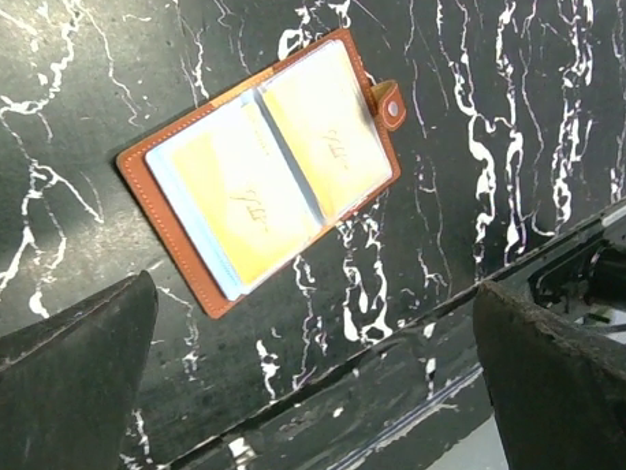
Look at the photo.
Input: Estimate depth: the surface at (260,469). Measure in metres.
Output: 0.34
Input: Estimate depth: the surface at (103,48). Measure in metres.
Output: 0.25
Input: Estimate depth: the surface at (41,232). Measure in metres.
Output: 0.25
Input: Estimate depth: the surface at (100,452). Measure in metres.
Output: 0.11
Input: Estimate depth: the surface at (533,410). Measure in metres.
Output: 0.11
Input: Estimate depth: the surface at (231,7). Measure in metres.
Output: 0.28
